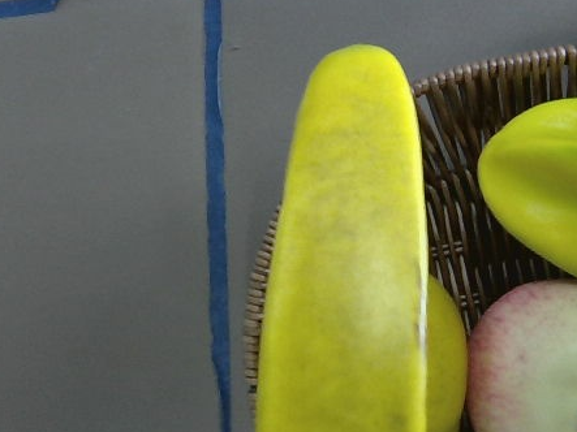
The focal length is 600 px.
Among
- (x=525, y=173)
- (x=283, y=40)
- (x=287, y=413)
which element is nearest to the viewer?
(x=287, y=413)

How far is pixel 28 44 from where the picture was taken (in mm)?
334

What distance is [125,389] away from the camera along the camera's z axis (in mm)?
314

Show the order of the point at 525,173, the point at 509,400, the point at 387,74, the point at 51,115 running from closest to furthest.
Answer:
the point at 387,74 → the point at 509,400 → the point at 525,173 → the point at 51,115

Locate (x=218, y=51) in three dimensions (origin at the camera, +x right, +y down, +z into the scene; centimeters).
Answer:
(-3.7, -8.6, 31.1)

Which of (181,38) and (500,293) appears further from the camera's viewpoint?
(181,38)

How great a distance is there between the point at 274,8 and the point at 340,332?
0.787ft

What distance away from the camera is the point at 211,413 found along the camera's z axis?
0.304 m

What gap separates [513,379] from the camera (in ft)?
0.663

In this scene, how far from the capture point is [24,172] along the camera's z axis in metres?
0.331

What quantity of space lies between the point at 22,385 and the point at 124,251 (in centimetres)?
9.2

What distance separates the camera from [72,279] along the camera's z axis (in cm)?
32.3

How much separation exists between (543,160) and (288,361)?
15.2 centimetres

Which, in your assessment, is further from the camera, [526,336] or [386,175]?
[526,336]

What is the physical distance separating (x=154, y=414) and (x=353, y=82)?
0.237 m

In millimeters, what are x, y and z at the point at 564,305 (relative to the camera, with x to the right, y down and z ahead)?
(94, 30, 208)

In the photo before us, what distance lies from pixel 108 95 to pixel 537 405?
25.1 centimetres

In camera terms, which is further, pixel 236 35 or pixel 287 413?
pixel 236 35

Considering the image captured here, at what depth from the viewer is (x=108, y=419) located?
1.034ft

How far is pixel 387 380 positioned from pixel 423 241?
0.084ft

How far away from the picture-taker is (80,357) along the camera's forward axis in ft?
1.050

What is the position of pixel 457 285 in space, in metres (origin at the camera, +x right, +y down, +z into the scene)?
(0.075, 0.031, 0.269)

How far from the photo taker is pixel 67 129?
327 millimetres
